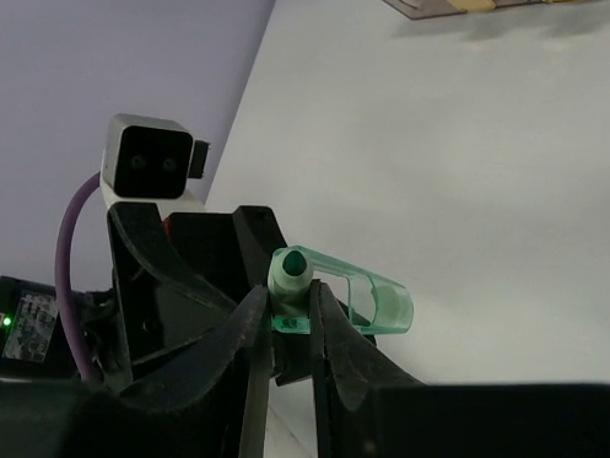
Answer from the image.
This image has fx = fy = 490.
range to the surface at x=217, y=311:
0.184 meters
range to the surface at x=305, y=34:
0.684 meters
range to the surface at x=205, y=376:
0.079 meters
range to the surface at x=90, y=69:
0.731 meters
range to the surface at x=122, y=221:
0.223 meters
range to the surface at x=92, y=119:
0.748 meters
